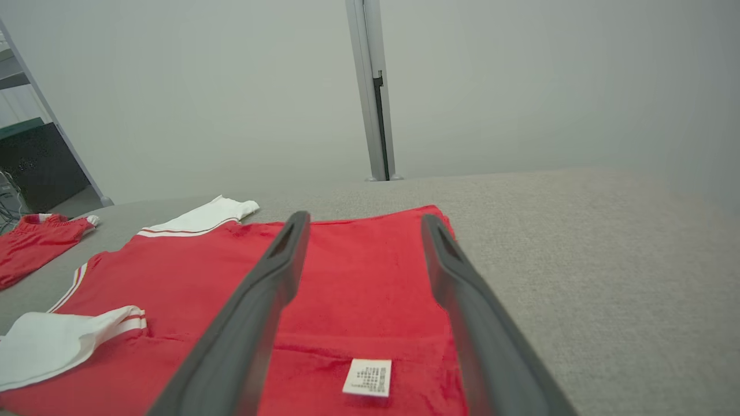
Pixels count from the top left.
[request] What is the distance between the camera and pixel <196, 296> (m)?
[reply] 0.268 meters.
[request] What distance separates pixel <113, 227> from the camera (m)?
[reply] 0.450 meters.
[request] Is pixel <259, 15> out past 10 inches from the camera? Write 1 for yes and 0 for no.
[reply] 1
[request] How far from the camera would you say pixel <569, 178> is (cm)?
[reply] 38.8 centimeters.
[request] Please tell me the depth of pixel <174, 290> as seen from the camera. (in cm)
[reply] 27.9 centimeters.
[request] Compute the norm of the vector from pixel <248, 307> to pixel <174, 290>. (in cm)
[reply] 27.6 centimeters.
